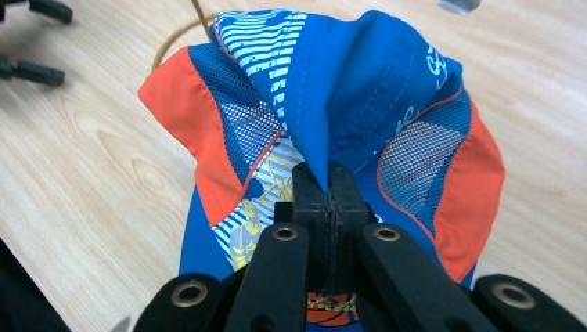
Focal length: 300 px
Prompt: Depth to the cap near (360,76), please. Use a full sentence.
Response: The camera sees the cap near (360,76) at a depth of 110 mm.

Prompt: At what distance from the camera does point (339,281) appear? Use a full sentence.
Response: Point (339,281) has a depth from the camera of 83 mm.

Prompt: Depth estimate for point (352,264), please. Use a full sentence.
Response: From where the picture was taken, point (352,264) is about 81 mm away.

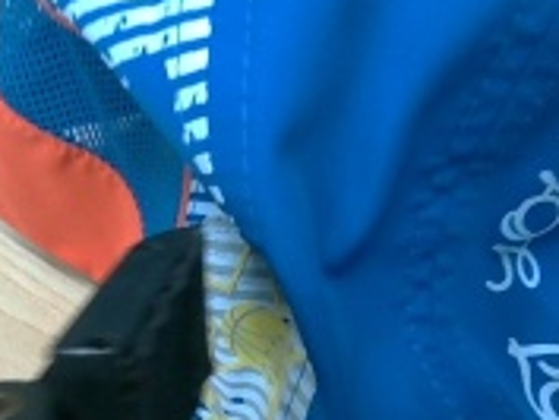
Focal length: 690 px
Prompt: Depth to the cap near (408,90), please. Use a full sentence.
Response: The camera sees the cap near (408,90) at a depth of 88 mm.

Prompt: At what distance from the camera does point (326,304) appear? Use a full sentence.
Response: Point (326,304) has a depth from the camera of 87 mm.

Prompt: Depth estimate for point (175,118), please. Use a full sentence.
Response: From where the picture was taken, point (175,118) is about 85 mm away.

